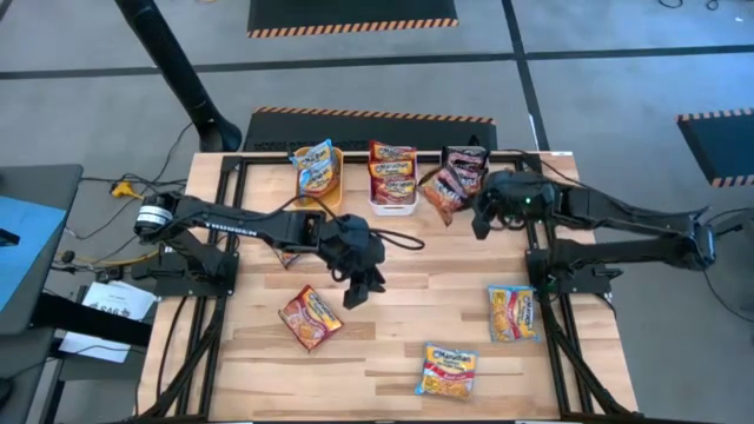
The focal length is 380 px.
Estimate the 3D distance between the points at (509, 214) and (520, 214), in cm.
2.4
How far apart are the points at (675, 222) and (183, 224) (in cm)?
88.3
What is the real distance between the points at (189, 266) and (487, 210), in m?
0.693
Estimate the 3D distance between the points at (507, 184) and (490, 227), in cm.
9.8
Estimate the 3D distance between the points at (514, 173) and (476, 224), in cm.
17.2
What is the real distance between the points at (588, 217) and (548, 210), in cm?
7.2
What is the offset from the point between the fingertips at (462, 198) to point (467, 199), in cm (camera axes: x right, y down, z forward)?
0.5, 0.4, -2.4
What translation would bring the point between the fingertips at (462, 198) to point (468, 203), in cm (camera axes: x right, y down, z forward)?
0.8, 1.2, -2.5
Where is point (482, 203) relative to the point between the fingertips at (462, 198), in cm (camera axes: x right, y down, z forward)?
2.9, 1.3, -6.6
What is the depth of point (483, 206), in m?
0.823
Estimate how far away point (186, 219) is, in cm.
63.6
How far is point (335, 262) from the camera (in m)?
0.752
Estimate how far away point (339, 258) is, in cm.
74.9
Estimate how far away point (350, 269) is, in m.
0.766
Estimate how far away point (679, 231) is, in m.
0.676
